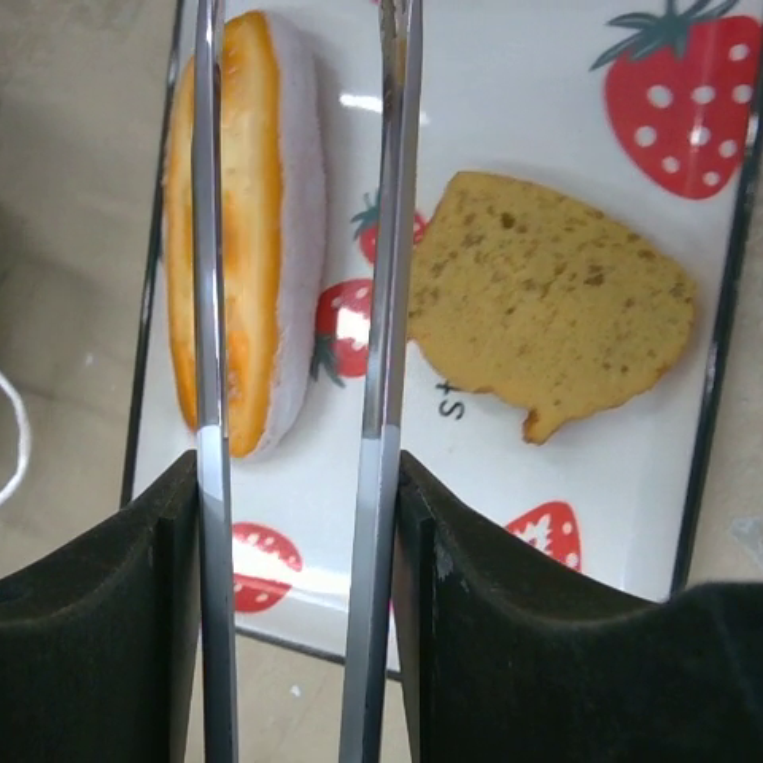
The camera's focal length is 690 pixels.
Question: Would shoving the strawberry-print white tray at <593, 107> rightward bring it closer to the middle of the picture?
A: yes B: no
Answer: B

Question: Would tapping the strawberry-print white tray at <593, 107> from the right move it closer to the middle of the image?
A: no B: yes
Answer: B

